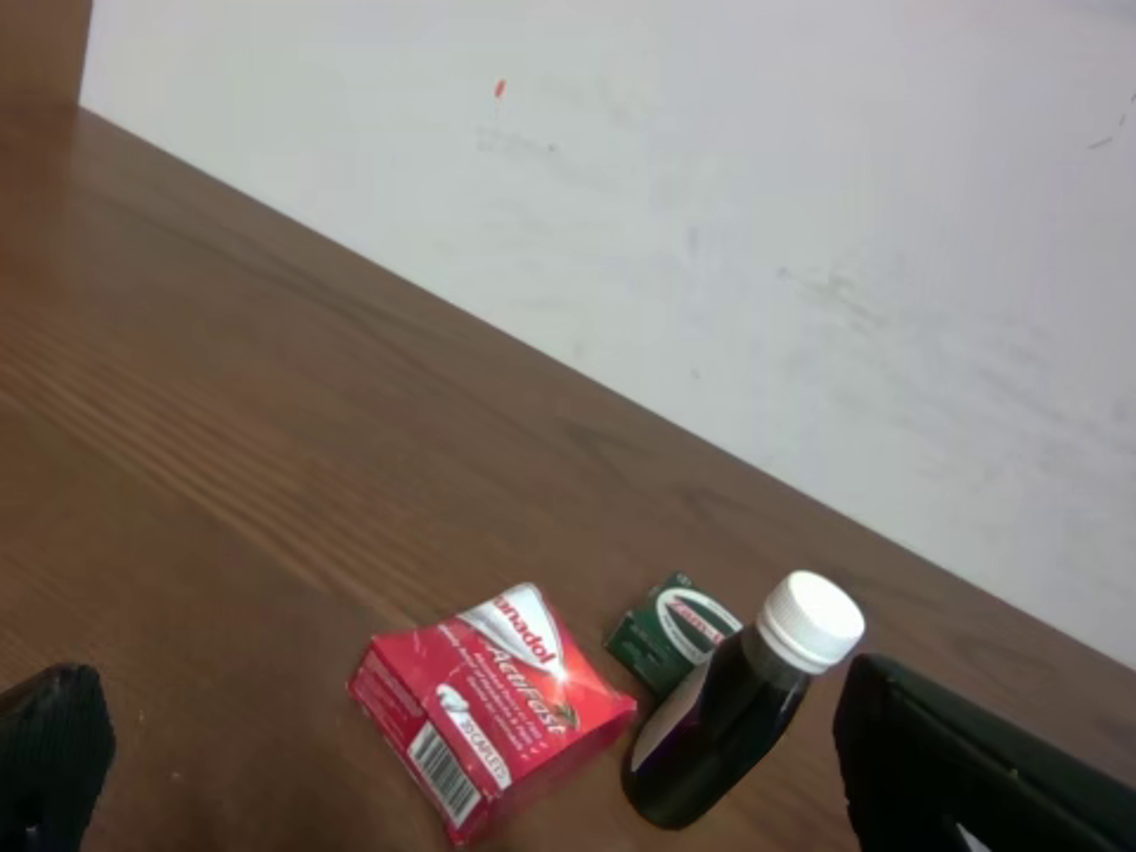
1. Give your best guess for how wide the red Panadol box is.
Around 82mm.
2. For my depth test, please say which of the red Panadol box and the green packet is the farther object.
The green packet.
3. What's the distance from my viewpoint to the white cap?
Around 256mm.
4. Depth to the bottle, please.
Around 274mm.
